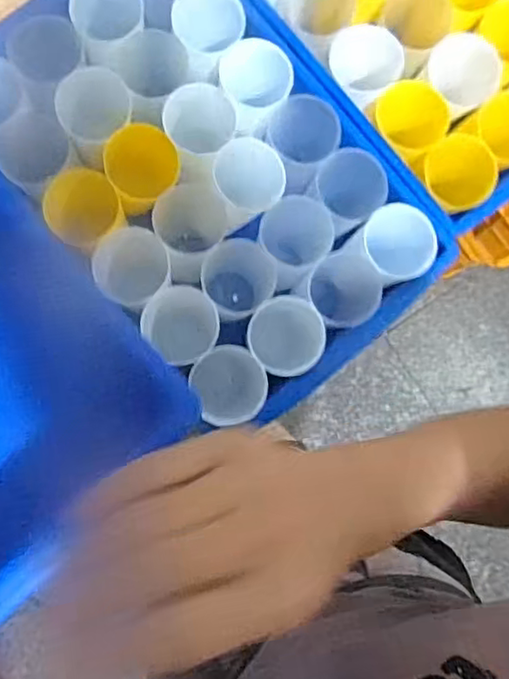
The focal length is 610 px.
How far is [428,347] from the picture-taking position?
1.383 m

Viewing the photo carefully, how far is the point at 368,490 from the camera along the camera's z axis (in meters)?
0.278

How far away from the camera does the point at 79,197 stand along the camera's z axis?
0.491 meters

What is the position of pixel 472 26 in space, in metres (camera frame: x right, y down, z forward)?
(0.197, -0.287, 0.576)

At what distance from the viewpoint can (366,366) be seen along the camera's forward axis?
1359mm

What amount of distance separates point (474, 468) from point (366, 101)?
353mm

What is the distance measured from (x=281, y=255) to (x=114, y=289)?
185 millimetres

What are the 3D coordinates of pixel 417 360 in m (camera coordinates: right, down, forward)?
(0.352, 0.048, 1.379)

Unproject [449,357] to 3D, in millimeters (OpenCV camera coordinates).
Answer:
(424, 41, 1386)

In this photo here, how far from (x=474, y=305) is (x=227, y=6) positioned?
1.025 metres

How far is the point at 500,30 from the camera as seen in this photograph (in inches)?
21.90

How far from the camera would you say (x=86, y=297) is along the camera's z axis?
492 millimetres

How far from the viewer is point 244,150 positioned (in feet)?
1.740

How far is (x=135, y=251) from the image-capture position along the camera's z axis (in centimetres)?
49.4

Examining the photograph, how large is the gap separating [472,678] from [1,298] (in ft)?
1.363

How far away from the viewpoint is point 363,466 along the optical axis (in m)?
0.278
